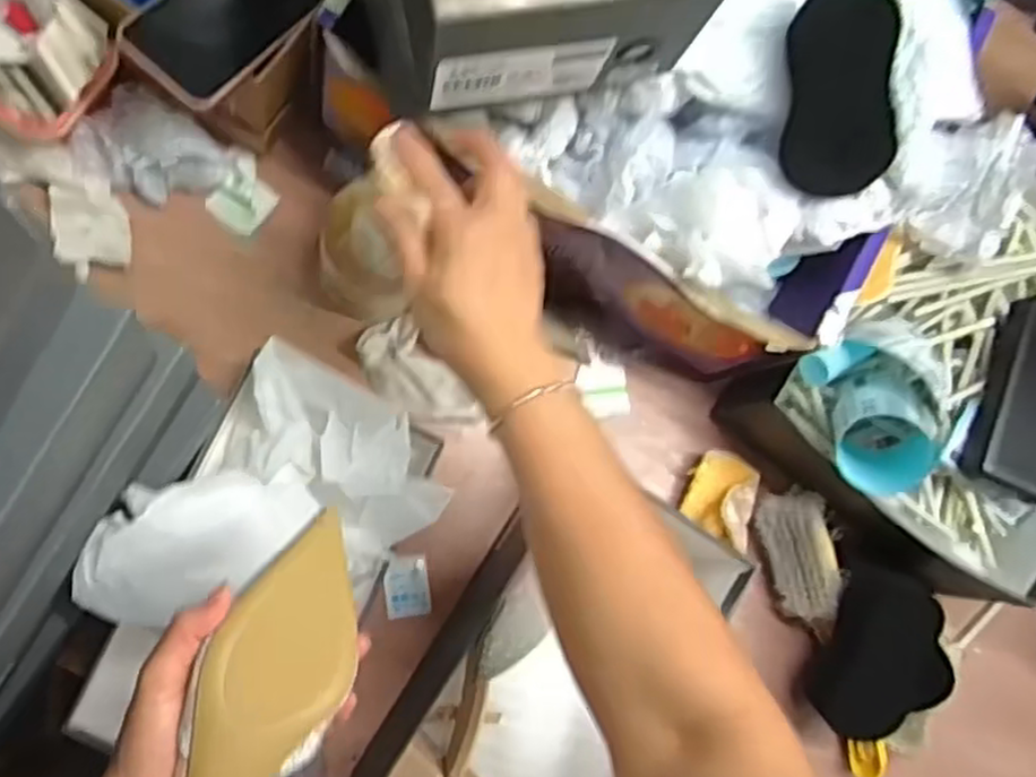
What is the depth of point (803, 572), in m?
0.652
